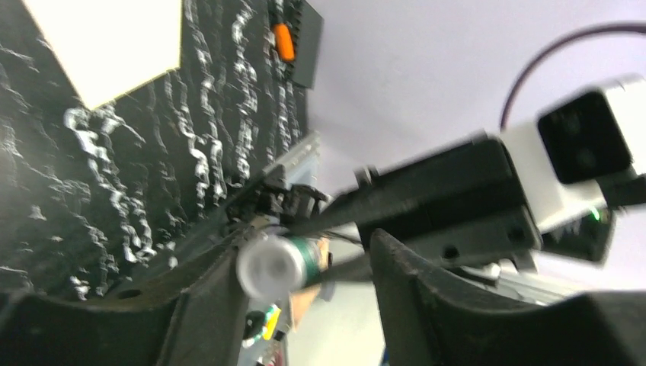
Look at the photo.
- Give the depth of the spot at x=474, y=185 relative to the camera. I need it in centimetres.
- The depth is 16.7 centimetres.
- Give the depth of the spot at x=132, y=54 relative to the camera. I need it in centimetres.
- The depth is 36.8 centimetres.
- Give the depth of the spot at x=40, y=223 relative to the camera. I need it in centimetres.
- The depth is 31.9 centimetres.
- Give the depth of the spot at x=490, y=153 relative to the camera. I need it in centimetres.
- The depth is 16.6 centimetres.
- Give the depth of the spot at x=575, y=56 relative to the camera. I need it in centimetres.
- The depth is 57.6 centimetres.
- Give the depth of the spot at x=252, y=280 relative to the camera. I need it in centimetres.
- The depth is 11.2 centimetres.
